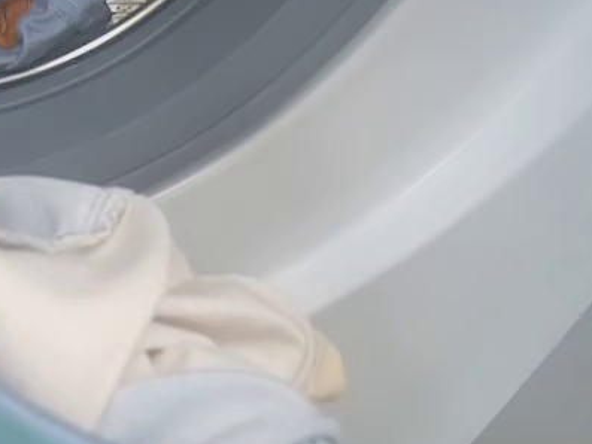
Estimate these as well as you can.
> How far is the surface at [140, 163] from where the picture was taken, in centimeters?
23.2 cm
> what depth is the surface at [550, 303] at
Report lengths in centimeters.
35.6 cm
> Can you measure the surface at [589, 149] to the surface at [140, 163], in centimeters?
15.8 cm
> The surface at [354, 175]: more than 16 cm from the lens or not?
yep
